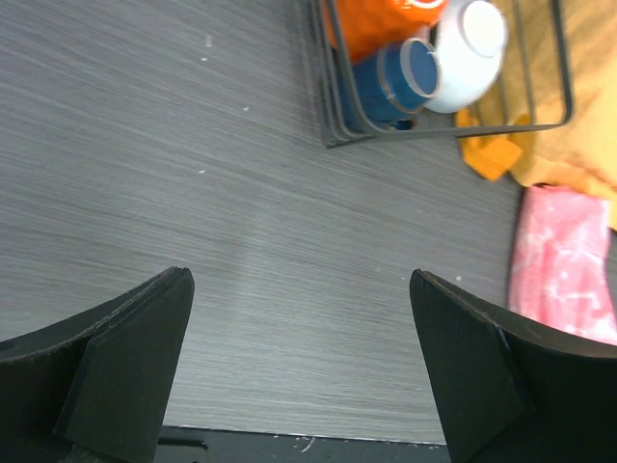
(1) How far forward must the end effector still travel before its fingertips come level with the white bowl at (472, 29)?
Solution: 28.6cm
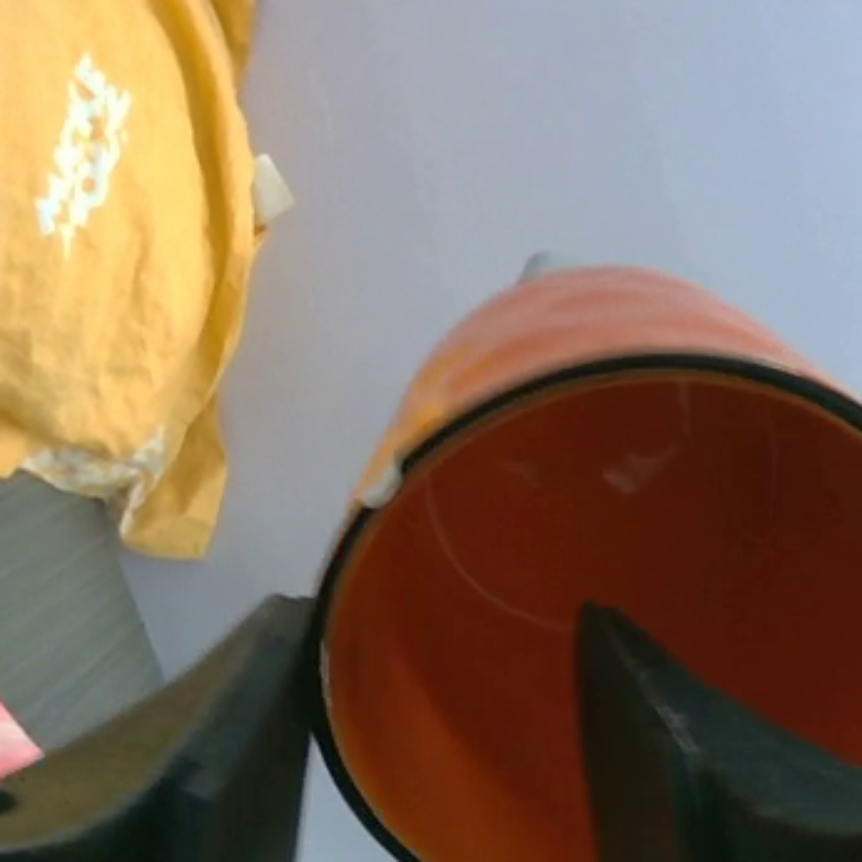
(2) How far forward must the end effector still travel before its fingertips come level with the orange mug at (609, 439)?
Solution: 5.0cm
